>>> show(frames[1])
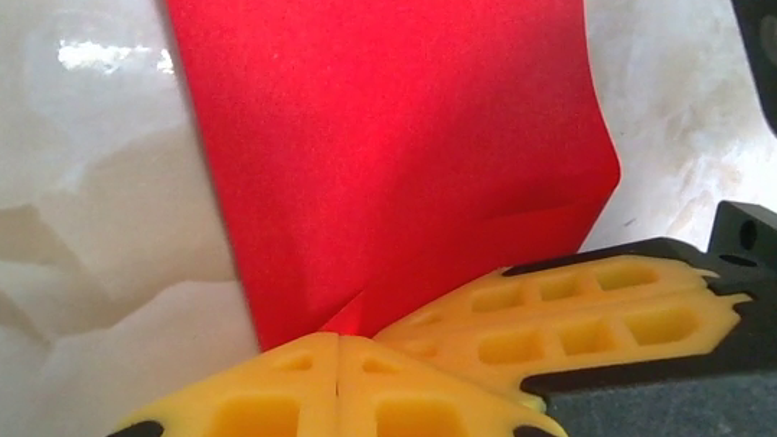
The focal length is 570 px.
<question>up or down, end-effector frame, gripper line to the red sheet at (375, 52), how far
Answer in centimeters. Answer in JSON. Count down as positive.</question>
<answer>{"down_cm": -4.5}</answer>
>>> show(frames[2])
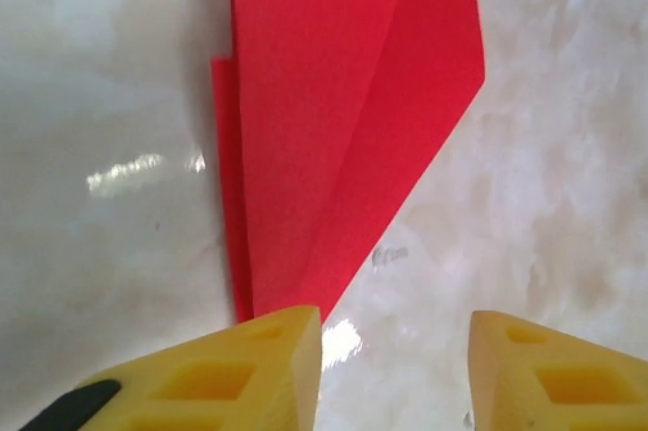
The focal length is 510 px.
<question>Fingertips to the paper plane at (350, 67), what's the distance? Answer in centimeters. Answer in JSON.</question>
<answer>{"estimate_cm": 8.8}</answer>
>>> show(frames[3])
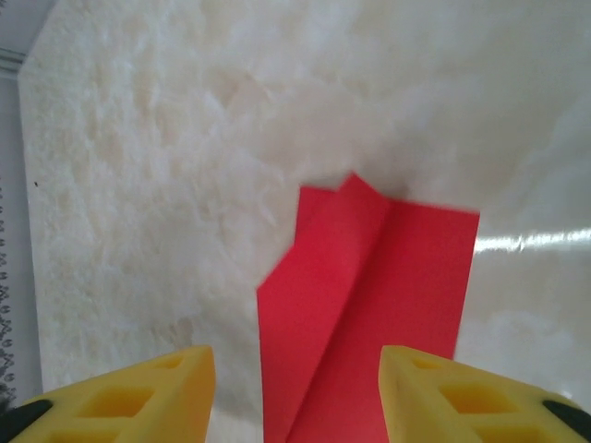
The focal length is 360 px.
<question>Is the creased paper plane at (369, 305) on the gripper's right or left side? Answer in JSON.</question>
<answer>{"estimate": "right"}</answer>
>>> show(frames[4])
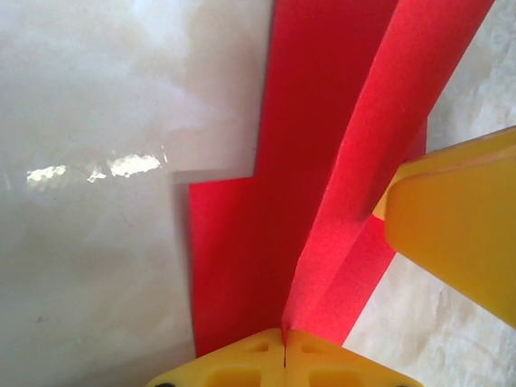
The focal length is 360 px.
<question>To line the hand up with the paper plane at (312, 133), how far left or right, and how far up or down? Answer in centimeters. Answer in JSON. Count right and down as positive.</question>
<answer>{"right_cm": 0.6, "down_cm": -5.2}</answer>
